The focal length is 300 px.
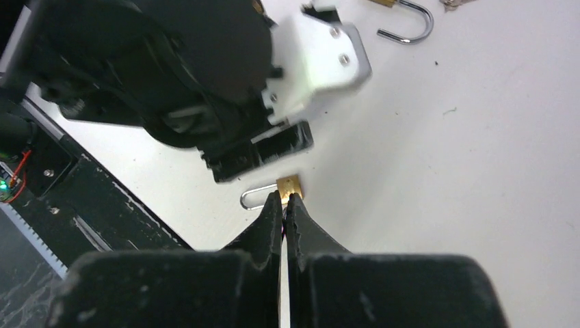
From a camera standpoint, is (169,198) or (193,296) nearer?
(193,296)

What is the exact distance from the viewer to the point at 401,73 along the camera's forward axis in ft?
1.188

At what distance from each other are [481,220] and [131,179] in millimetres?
418

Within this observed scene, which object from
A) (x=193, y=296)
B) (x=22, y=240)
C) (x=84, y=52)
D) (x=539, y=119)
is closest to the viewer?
(x=193, y=296)

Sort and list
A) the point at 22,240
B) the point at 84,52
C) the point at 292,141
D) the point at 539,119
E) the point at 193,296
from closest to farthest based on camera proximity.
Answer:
the point at 193,296 → the point at 84,52 → the point at 292,141 → the point at 539,119 → the point at 22,240

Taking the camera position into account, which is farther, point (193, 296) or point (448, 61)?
point (448, 61)

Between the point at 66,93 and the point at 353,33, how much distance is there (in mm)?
158

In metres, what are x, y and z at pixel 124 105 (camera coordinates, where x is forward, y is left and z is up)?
(0.152, 0.085, 0.031)

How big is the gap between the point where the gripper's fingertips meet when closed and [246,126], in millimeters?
76

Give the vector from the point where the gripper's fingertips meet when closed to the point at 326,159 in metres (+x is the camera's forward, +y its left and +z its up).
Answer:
(0.201, -0.047, 0.023)

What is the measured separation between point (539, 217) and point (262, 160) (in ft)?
0.946

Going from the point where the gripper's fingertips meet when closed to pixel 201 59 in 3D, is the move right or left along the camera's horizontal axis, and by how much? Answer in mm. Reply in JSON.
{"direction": "left", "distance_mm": 29}

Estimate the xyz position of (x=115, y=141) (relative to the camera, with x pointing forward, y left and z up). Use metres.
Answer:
(0.406, 0.239, 0.033)

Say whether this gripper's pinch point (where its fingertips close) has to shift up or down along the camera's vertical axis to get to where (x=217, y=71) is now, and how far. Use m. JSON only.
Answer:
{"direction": "up", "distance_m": 0.052}

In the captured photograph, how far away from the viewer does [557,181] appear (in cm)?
30.4

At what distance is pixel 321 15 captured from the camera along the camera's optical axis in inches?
7.20

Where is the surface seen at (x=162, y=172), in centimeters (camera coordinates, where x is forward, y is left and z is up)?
(38.2, 16.3, -1.0)

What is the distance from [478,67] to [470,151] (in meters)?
0.105

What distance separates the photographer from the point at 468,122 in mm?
334

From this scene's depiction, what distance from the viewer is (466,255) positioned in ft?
0.987

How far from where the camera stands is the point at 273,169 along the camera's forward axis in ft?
1.173

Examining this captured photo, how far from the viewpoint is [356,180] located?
1.110 ft

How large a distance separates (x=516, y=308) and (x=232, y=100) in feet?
1.101

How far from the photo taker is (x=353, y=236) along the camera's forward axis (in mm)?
324

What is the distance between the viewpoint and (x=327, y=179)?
0.344m

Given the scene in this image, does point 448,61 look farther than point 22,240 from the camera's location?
No

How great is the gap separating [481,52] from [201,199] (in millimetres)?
383
